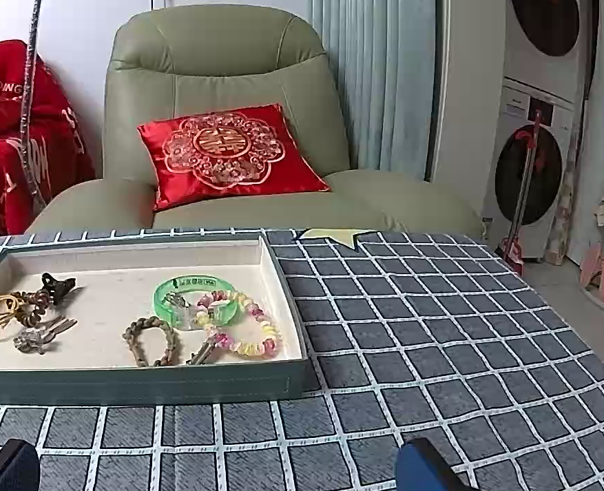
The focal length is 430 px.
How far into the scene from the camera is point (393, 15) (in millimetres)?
1131

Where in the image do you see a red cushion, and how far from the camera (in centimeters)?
[228,156], 100.2 centimeters

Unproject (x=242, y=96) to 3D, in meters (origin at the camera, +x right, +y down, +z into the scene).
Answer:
(-0.165, -0.467, 1.260)

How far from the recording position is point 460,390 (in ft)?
0.991

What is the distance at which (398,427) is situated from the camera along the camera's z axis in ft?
0.859

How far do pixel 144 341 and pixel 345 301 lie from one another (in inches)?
7.59

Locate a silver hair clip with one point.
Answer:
(38,337)

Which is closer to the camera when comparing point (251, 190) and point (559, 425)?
point (559, 425)

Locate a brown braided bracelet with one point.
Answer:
(153, 343)

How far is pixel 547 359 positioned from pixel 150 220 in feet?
2.500

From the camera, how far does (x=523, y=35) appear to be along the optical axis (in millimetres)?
1522

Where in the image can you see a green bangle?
[190, 294]

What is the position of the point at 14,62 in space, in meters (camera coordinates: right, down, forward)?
(-1.000, -0.747, 1.209)

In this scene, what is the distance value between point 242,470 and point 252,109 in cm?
111.8

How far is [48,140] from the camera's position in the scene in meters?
1.154

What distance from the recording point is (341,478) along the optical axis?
219 mm

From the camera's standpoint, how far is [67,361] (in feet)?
0.906

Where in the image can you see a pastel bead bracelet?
(252, 325)

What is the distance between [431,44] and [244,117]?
0.604 metres

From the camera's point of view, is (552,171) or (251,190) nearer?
(251,190)

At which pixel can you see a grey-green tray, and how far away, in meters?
[118,387], 0.241 meters

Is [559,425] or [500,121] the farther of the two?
[500,121]

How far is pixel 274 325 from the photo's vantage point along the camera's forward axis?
0.354 metres
